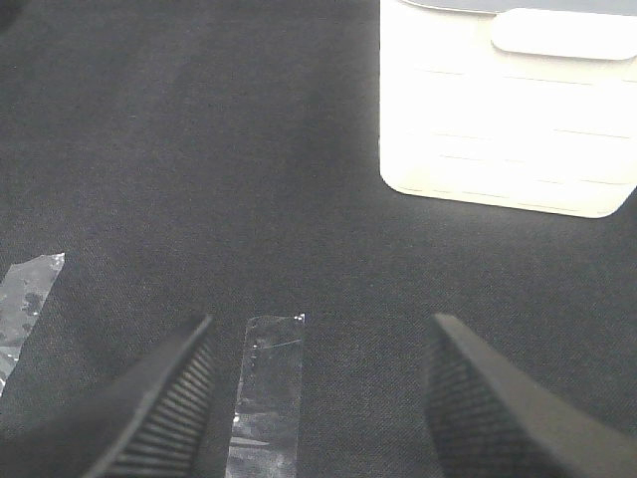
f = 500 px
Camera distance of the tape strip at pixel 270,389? Roughly 35.3 cm.
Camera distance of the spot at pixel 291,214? Roughly 44.9 cm.
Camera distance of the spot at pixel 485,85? Roughly 35.0 cm.
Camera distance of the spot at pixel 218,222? Roughly 44.4 cm.
